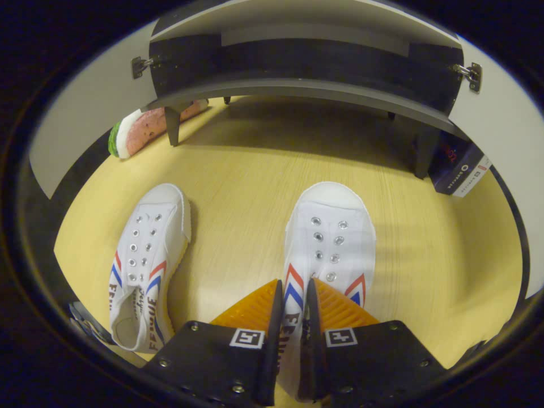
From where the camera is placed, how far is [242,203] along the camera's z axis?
0.215 metres

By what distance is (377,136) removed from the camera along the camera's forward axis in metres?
0.306

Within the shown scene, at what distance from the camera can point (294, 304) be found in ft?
0.370

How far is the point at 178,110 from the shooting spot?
0.836 ft

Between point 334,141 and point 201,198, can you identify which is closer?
point 201,198

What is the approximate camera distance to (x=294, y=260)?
13.6 cm

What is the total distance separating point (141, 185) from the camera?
260mm

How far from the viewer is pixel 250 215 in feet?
0.672

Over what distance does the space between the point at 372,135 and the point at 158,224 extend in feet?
1.285

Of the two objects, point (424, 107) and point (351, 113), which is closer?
point (424, 107)

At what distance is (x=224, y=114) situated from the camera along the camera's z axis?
395 millimetres

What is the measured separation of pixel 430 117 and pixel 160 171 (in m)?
0.414

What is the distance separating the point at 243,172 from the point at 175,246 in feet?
0.475

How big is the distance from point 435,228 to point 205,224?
0.297m

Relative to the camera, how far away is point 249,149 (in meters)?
0.282

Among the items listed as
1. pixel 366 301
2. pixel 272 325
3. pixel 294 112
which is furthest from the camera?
pixel 294 112

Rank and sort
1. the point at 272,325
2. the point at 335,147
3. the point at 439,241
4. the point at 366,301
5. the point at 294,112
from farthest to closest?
the point at 294,112, the point at 335,147, the point at 439,241, the point at 366,301, the point at 272,325

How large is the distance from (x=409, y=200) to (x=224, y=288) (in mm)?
261

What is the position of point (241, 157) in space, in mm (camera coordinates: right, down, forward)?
(-49, -81, 271)

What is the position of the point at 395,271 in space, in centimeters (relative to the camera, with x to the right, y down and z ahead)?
(12.8, 8.1, 14.6)

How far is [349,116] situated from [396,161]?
0.194 metres

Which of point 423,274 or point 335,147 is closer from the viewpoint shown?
point 423,274

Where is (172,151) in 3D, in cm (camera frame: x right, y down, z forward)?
(-19.9, -11.6, 30.7)
